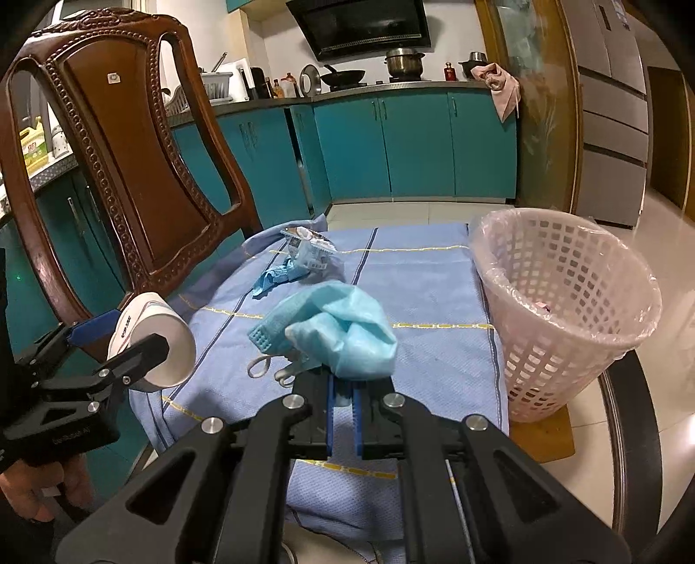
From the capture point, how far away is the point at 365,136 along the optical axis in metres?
1.493

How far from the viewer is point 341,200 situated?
71.67 inches

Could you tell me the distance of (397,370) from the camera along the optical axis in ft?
0.748

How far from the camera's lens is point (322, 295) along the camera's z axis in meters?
0.104

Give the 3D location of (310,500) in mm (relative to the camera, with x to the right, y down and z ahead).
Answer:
(-24, 161, 147)

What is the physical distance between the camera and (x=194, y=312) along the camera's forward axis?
36.8 cm

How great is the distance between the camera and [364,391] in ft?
0.278

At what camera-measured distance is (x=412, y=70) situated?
4.202ft

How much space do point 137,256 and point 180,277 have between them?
0.245ft

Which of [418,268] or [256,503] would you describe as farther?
[418,268]

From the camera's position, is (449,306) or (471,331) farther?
(449,306)

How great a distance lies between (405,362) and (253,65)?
229.9cm

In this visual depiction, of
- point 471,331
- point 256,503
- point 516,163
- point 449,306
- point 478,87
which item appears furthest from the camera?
point 516,163

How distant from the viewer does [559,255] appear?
0.340 metres

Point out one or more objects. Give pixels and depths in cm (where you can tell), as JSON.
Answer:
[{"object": "crumpled blue scrap", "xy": [278, 273], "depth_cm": 38.6}, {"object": "pink lined basket", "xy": [564, 303], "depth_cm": 35.8}, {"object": "clear plastic wrapper", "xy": [308, 247]}, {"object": "crumpled light-blue face mask", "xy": [343, 329], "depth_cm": 9.6}]

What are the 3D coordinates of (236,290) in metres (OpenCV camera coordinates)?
(-0.170, 0.014, 0.401)

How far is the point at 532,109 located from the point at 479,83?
349 mm
